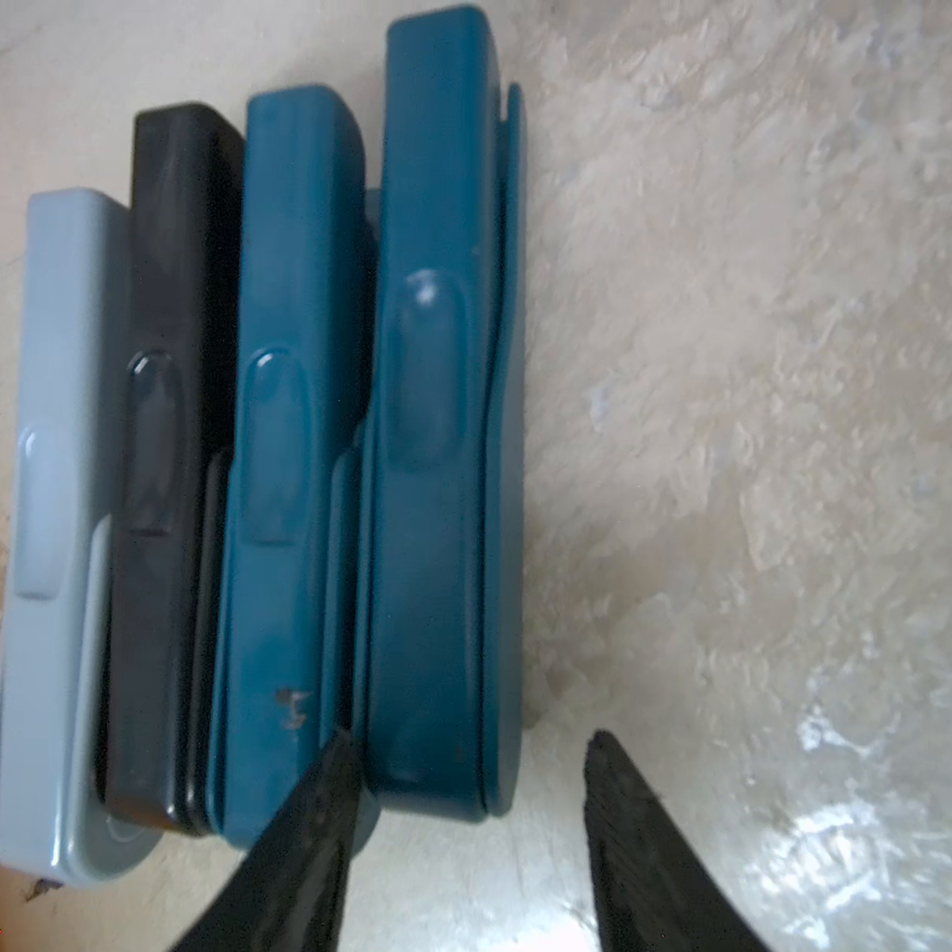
The outer teal pliers @ (x=435, y=412) sideways from the fingers: how far in m? Positive means left. Answer: +0.007
How far past the fingertips, in the pointing direction, is the outer teal pliers @ (x=435, y=412) in m? Answer: 0.027
